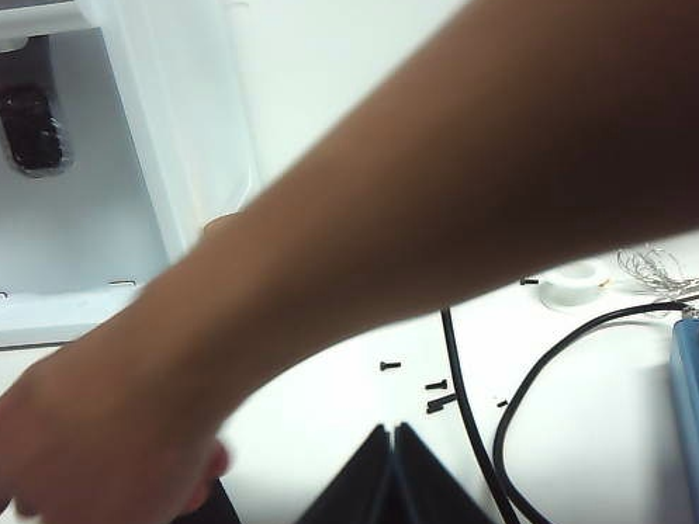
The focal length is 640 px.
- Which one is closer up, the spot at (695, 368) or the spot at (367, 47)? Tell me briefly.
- the spot at (695, 368)
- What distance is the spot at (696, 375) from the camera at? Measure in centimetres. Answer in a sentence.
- It's 27.6 centimetres away.
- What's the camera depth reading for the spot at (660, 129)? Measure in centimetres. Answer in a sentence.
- That's 11.1 centimetres.
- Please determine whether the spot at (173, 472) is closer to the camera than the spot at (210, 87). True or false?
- True
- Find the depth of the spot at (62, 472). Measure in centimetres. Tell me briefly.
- Approximately 17.0 centimetres.
